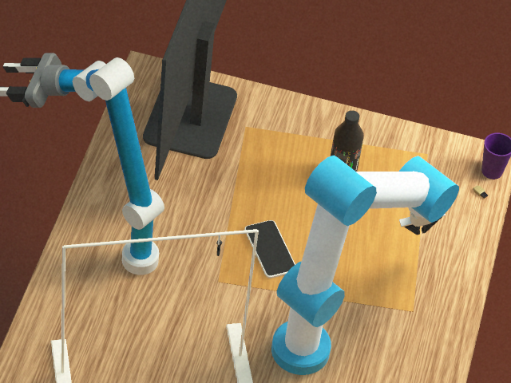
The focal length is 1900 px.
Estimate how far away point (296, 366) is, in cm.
378.4
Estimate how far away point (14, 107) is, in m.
5.439
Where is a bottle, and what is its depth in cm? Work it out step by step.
Position in the image: (348, 140)
Endpoints: (334, 137), (361, 142)
Size in the image = √((361 - 334)² + (142 - 137)²) = 27 px
Actual size ≈ 5.9 cm
Depth = focal length × actual size / size in the image = 1900 × 5.9 / 27 = 415.2 cm
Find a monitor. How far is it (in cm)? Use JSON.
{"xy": [190, 89], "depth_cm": 409.4}
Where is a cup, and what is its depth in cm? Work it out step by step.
Position in the image: (496, 155)
Endpoints: (494, 179), (498, 133)
Size in the image = √((498 - 494)² + (179 - 133)²) = 46 px
Actual size ≈ 10.3 cm
Depth = focal length × actual size / size in the image = 1900 × 10.3 / 46 = 425.4 cm
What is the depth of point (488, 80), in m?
5.664
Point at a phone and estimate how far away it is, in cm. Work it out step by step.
Position in the image: (271, 249)
Endpoints: (255, 255), (284, 241)
Size in the image = √((284 - 255)² + (255 - 241)²) = 32 px
Actual size ≈ 6.9 cm
Depth = focal length × actual size / size in the image = 1900 × 6.9 / 32 = 409.7 cm
